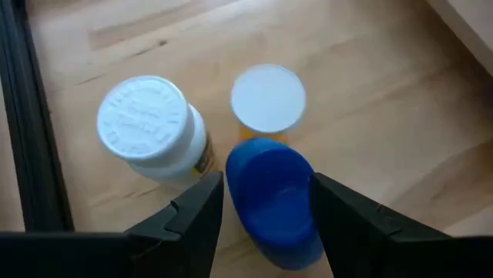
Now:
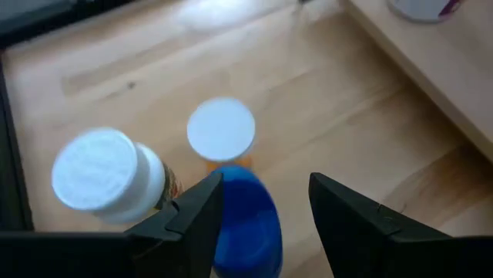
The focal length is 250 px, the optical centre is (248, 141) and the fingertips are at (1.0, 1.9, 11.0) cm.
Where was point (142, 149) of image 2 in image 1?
[188, 104]
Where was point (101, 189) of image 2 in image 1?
[150, 138]
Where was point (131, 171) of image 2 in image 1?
[181, 122]
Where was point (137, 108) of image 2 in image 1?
[168, 67]
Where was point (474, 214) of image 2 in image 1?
out of view
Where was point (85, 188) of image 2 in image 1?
[134, 135]
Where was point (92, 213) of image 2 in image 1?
[138, 163]
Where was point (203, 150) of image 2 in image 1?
[247, 120]
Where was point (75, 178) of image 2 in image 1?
[122, 124]
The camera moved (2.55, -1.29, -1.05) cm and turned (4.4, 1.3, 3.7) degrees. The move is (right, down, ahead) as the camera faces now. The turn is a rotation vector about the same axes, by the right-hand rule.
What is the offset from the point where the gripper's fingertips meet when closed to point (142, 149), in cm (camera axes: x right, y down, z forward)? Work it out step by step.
Match in image 1: (188, 104)
Lens distortion: small
Without the rotation = (188, 104) rotated by (-4.4, -1.3, -3.7) degrees = (181, 127)
Disparity in x = 181 - 142 = 39 px
Pixels from centre = 181 - 248 = -67 px
Depth = (focal length * move right - pixels from centre * move ahead) / disparity = (250 * 2.55 - (-67) * (-1.05)) / 39 = (637.5 - 70.35) / 39 = 567.15 / 39 = 14.5 cm
Right of the camera = (x - centre x) * depth / focal length = (142 - 248) * 14.5 / 250 = -6.1 cm
Down from the camera = (y - centre y) * depth / focal length = (149 - 141) * 14.5 / 250 = 0.5 cm
Offset = (right, down, depth) - fingertips = (-6.1, 0.5, 14.5) - (1.0, 1.9, 11.0) = (-7.1, -1.4, 3.5) cm
Would closing now pinch that exact spot? no
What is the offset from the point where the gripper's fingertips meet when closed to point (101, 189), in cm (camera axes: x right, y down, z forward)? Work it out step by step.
Match in image 1: (150, 138)
Lens distortion: small
Without the rotation = (150, 138) rotated by (-4.4, -1.3, -3.7) degrees = (144, 164)
Disparity in x = 144 - 101 = 43 px
Pixels from centre = 144 - 248 = -104 px
Depth = (focal length * move right - pixels from centre * move ahead) / disparity = (250 * 2.55 - (-104) * (-1.05)) / 43 = (637.5 - 109.2) / 43 = 528.3 / 43 = 12.3 cm
Right of the camera = (x - centre x) * depth / focal length = (101 - 248) * 12.3 / 250 = -7.2 cm
Down from the camera = (y - centre y) * depth / focal length = (189 - 141) * 12.3 / 250 = 2.4 cm
Offset = (right, down, depth) - fingertips = (-7.2, 2.4, 12.3) - (1.0, 1.9, 11.0) = (-8.2, 0.5, 1.3) cm
Would closing now pinch that exact spot? no
